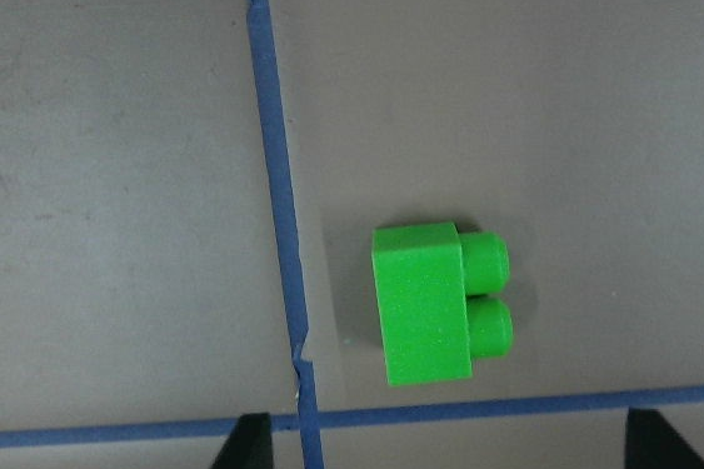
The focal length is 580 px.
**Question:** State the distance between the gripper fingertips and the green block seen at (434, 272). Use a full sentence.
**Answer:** Distance from the claw tips to the green block seen at (434, 272) is estimated at 0.09 m.

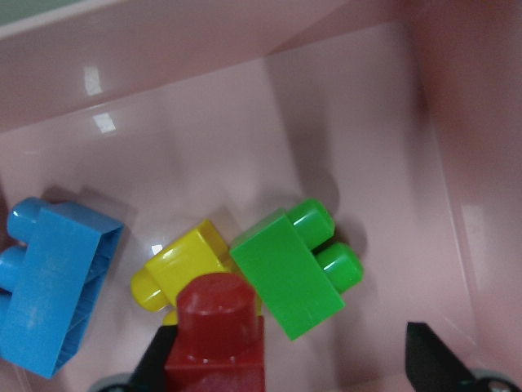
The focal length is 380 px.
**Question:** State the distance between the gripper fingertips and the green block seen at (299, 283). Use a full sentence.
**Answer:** Distance from the claw tips to the green block seen at (299, 283) is estimated at 0.05 m.

